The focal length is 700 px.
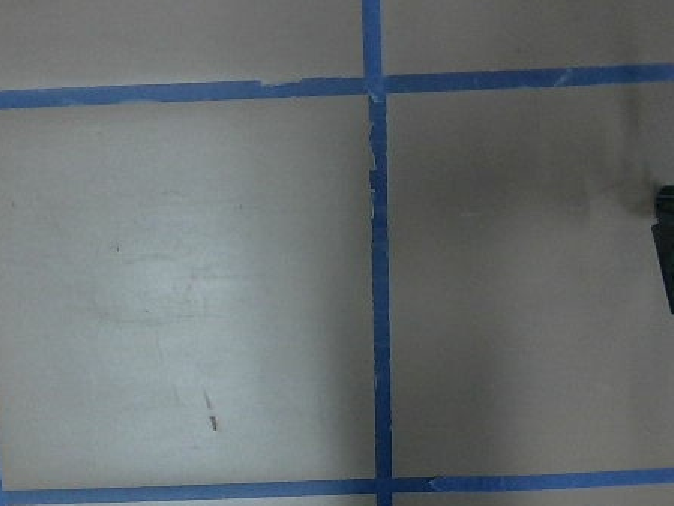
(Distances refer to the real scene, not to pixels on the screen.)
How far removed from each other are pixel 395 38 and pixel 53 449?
1.037 feet

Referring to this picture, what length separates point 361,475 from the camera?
426mm

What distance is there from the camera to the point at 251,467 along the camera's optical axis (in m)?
0.42

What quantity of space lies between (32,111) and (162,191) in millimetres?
84

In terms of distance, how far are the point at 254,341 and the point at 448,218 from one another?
0.13 m

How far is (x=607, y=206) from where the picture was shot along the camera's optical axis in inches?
16.03

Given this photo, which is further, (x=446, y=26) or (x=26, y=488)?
(x=26, y=488)

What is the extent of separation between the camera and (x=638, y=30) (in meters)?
0.39

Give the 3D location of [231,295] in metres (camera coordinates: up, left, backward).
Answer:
(-0.025, 0.062, -0.406)

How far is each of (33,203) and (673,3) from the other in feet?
1.22

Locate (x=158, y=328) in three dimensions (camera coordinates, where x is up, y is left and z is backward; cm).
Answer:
(-4.5, 10.6, -40.7)

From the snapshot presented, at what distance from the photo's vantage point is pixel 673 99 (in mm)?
400

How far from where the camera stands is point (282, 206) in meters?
0.40

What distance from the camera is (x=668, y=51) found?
396mm

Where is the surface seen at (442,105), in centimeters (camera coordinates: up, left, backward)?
(8.2, -5.8, -39.5)

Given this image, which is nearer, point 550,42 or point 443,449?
point 550,42

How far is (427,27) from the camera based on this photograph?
389 millimetres

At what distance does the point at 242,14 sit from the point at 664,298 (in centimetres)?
29.1

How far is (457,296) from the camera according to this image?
0.41 meters

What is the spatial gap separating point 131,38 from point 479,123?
0.653 feet
